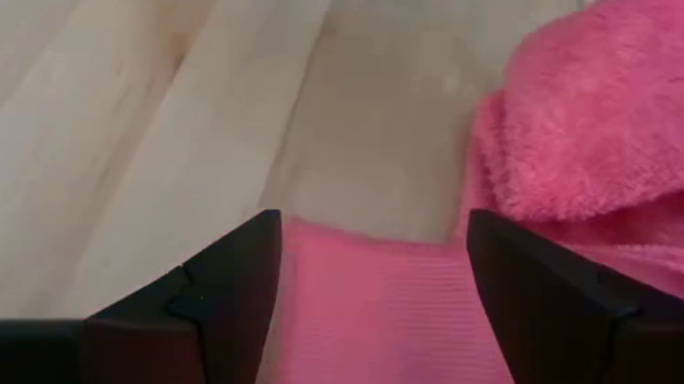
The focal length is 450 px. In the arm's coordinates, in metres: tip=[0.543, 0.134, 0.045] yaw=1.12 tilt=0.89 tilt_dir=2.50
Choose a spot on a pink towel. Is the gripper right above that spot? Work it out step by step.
Pink towel: pixel (624, 156)
Going straight down, the gripper lands at: (339, 271)
Offset right in the picture ≈ 0.082 m
Offset up in the picture ≈ 0.031 m
Picture right, in the arm's axes = (cos(yaw), sin(yaw)) = (cos(1.12), sin(1.12)) = (0.436, 0.900)
Picture up, in the arm's axes = (-sin(yaw), cos(yaw)) = (-0.900, 0.436)
Move = offset right * picture right + offset up * picture up = 0.082 * (0.436, 0.900) + 0.031 * (-0.900, 0.436) = (0.008, 0.087) m
Goal = tip + move = (0.543, 0.134) + (0.008, 0.087) = (0.551, 0.221) m
Length of the move = sqrt(0.008^2 + 0.087^2) = 0.087 m
Lined up (within 0.02 m)? 0.087 >= 0.02, so no
